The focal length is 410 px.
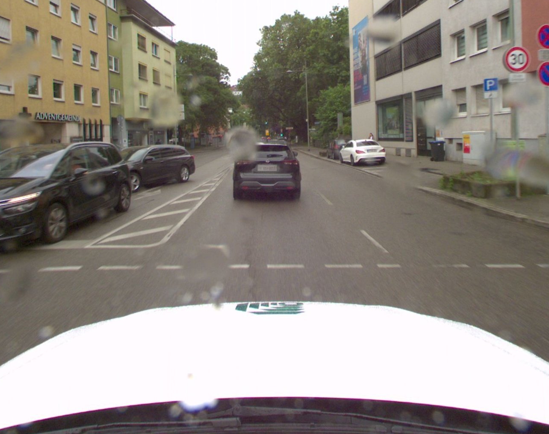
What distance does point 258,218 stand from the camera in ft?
30.8

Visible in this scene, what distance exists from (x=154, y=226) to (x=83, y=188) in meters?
1.56

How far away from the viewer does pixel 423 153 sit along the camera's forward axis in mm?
24678

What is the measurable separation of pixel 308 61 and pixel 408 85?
147ft

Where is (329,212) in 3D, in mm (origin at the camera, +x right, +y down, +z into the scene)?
(1271, -145, 9884)

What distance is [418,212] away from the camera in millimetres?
9832

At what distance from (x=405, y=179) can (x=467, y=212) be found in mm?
5967

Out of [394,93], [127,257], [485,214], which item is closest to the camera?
[127,257]

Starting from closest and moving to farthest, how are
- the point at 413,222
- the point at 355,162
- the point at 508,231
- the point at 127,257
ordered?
the point at 127,257
the point at 508,231
the point at 413,222
the point at 355,162

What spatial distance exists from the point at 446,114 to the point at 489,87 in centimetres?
845

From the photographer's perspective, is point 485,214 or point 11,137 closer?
point 485,214

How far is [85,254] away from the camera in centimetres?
655

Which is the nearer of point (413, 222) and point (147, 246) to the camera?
point (147, 246)

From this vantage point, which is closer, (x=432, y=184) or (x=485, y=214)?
(x=485, y=214)

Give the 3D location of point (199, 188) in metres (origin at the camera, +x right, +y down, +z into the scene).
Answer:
(-2.59, -1.01, 14.22)

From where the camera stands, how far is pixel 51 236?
655 cm

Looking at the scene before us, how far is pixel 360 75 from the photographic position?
112 ft

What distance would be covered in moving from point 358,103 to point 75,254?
107ft

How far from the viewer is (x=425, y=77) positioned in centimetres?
2318

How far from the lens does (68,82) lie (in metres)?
28.2

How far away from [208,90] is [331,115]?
22371mm

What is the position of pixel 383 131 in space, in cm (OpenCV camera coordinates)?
(853, -667, 3212)

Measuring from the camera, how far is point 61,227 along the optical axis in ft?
22.5
